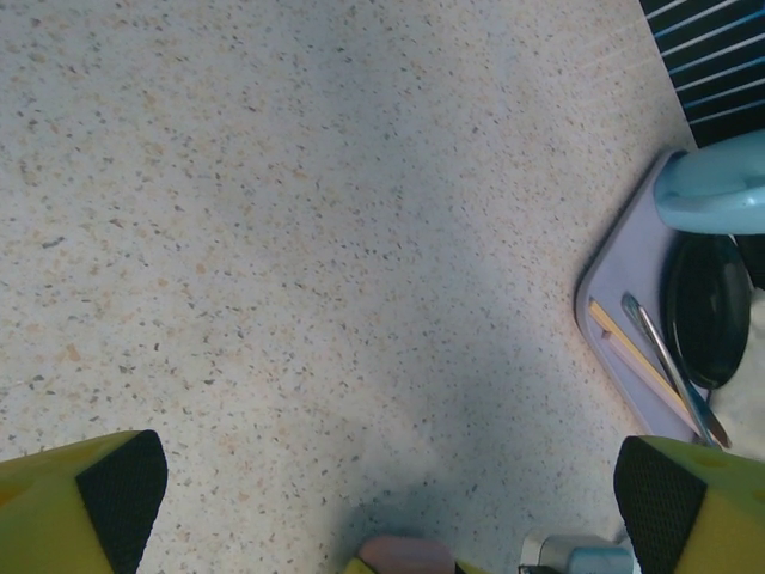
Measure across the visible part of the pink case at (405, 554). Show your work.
Physical size ≈ 5.4 cm
Opposite edges: (357, 554), (451, 554)
Size in the image = 451 − 357 = 94 px
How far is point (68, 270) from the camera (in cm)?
18.8
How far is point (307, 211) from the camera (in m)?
0.243
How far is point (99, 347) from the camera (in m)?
0.194
